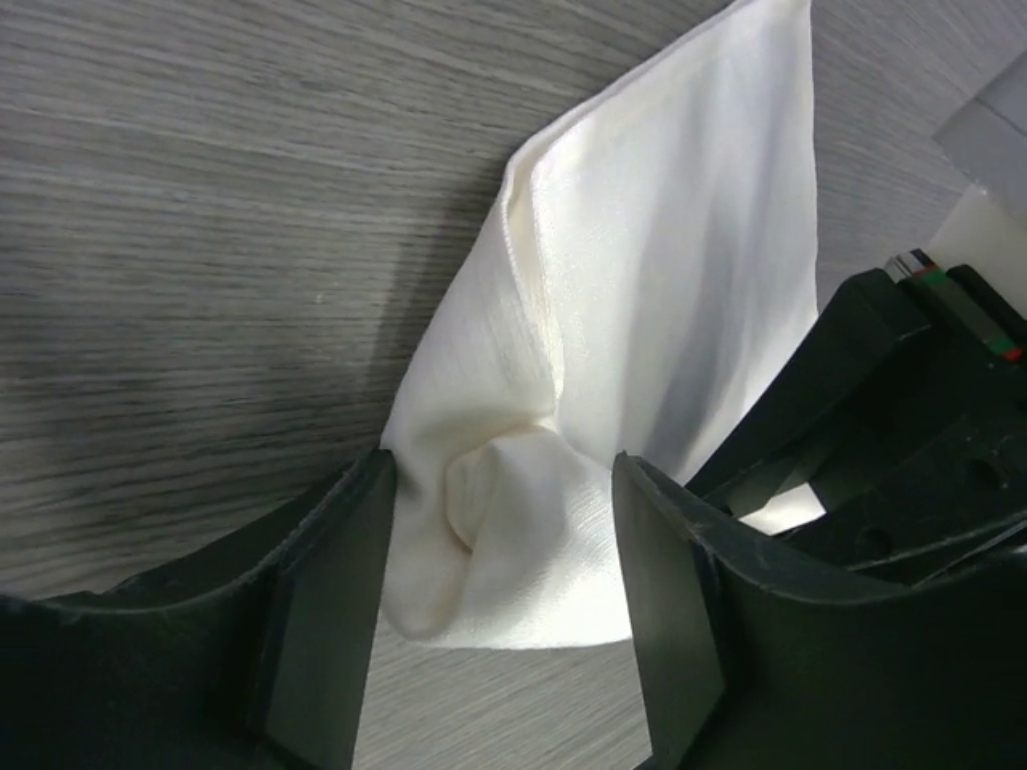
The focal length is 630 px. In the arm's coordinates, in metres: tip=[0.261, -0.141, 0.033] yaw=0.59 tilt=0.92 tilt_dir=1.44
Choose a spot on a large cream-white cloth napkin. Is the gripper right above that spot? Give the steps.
Large cream-white cloth napkin: pixel (629, 300)
Where the gripper would land: (500, 465)
Offset right in the image ≈ 0.066 m
Offset up in the image ≈ 0.033 m
Image right, in the arm's axes = (cos(yaw), sin(yaw)) = (cos(0.59), sin(0.59)) = (0.831, 0.556)
Image up, in the arm's axes = (-sin(yaw), cos(yaw)) = (-0.556, 0.831)
Move = offset right · image right + offset up · image up = 0.066 · (0.831, 0.556) + 0.033 · (-0.556, 0.831) = (0.036, 0.064) m
New position = tip + move = (0.261, -0.141) + (0.036, 0.064) = (0.297, -0.077) m
Length of the move = √(0.036² + 0.064²) = 0.073 m
Lined up (within 0.02 m)? 0.073 ≥ 0.02, so no
